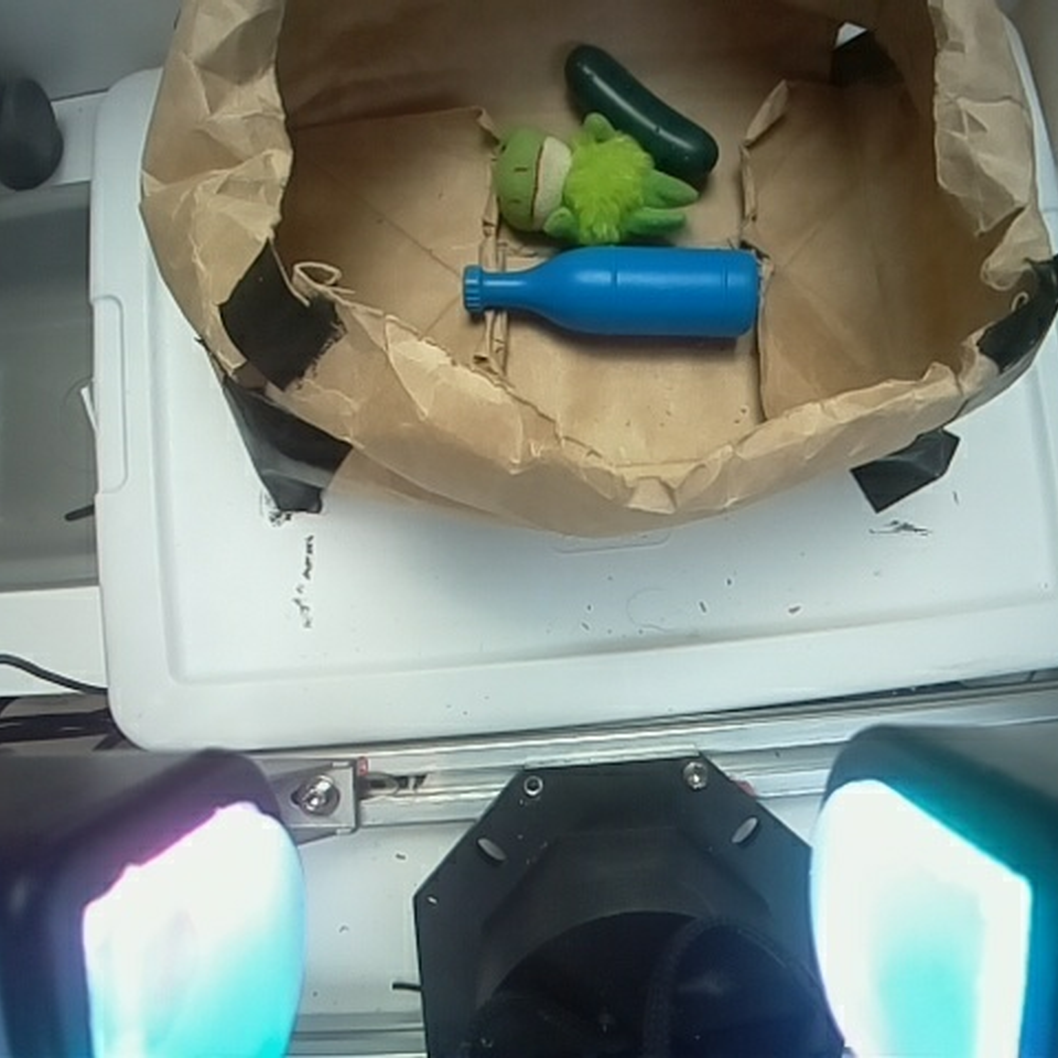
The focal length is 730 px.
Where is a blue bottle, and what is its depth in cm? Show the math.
Position in the image: (657, 292)
Opposite edges: (463, 292), (759, 292)
Span in pixels = 759 - 463 = 296 px
Physical span: about 10.8 cm
Depth = focal length * physical span / span in pixels = 730 * 10.8 / 296 = 26.6 cm
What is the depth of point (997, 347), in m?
0.158
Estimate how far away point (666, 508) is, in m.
0.157
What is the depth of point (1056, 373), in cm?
28.1
